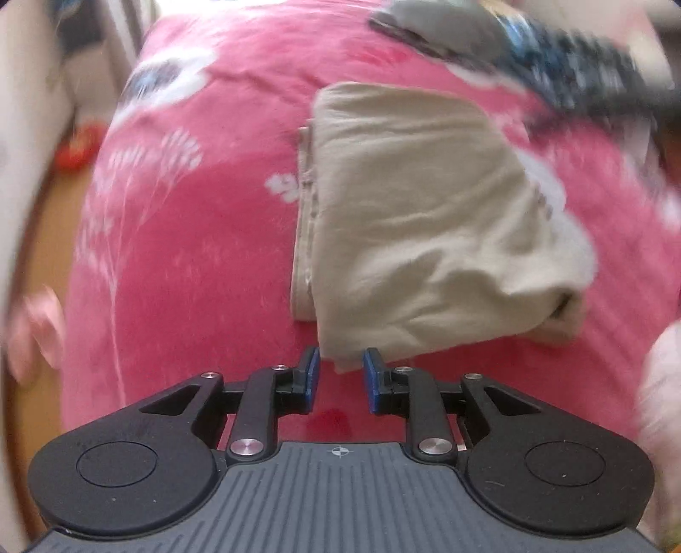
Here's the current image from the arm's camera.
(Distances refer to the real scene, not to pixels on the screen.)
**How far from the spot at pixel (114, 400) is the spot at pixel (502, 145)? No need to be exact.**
~0.39 m

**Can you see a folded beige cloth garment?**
yep

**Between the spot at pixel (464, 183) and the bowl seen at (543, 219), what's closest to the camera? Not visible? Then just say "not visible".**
not visible

